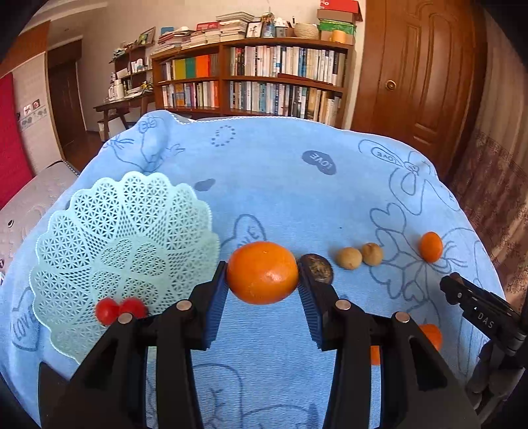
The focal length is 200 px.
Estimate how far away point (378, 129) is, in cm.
106.9
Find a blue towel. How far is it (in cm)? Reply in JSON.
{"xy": [307, 186], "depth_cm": 30.3}
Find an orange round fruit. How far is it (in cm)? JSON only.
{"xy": [263, 274], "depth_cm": 9.8}
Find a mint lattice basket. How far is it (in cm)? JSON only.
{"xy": [138, 236], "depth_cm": 21.3}
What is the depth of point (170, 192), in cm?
21.4
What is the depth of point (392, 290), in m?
0.18
